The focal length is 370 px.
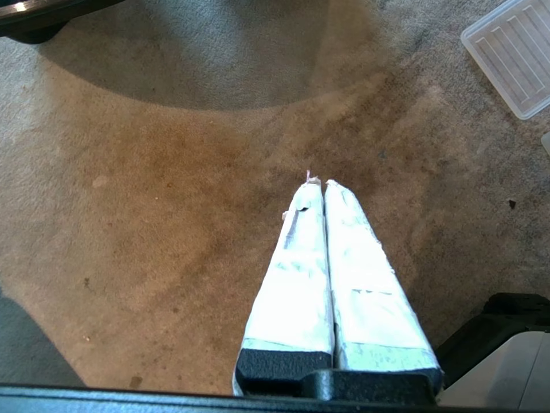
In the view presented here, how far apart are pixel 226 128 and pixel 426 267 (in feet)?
1.364

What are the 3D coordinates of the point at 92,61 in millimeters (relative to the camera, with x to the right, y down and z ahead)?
(-323, -258, 671)

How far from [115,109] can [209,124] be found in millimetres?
169

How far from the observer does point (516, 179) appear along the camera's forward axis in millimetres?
618

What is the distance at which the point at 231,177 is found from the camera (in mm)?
645

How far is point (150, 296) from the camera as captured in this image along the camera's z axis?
640 mm

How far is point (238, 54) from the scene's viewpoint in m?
0.658

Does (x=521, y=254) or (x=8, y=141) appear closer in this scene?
(x=521, y=254)

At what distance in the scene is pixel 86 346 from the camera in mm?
640

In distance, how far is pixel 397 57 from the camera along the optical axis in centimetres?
64.2

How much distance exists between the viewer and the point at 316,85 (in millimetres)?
647

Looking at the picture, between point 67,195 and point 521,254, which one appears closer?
point 521,254

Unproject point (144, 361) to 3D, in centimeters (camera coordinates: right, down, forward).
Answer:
(-22.1, 26.5, 63.3)

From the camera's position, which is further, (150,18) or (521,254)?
(150,18)

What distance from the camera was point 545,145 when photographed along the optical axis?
24.18 inches

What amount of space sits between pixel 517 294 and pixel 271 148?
452 millimetres

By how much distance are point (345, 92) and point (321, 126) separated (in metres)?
0.072

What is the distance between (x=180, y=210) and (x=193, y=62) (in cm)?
26.0

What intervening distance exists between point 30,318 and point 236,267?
370mm

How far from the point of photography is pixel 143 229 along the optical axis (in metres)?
0.647

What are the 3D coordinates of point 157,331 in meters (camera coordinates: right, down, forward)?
(-0.200, 0.214, 0.635)
